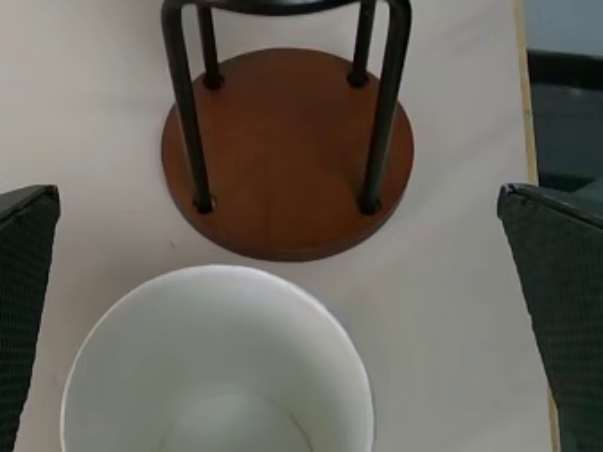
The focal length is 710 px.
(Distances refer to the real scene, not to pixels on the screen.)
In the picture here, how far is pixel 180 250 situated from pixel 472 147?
0.415 feet

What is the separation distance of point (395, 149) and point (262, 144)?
2.10 inches

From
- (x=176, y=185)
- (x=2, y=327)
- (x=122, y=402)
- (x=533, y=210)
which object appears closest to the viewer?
(x=2, y=327)

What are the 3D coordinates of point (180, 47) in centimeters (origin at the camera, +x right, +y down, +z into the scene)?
(-3.6, -5.4, 20.7)

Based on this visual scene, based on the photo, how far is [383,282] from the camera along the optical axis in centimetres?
27.2

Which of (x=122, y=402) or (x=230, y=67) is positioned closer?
(x=122, y=402)

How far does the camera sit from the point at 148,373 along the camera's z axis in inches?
8.18

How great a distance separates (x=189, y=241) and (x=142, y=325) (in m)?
0.087

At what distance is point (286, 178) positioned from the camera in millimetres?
282

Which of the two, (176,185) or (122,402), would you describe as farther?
(176,185)

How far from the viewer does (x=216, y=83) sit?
300mm

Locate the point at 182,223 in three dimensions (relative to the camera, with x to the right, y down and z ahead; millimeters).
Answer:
(-48, -1, 280)

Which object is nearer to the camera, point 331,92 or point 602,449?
point 602,449

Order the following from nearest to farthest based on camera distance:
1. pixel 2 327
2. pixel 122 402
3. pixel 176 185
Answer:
pixel 2 327, pixel 122 402, pixel 176 185

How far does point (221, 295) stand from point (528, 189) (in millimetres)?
106

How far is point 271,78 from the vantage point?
1.009 ft

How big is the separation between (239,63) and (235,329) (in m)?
0.147

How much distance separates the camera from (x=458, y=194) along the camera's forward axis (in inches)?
11.39

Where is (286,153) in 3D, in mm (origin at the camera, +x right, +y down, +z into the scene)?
(-7, -30, 288)

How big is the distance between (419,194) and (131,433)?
14.4 centimetres

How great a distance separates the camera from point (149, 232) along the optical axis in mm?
278

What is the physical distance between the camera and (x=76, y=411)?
17.0cm

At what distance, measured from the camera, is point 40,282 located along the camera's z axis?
9.3cm
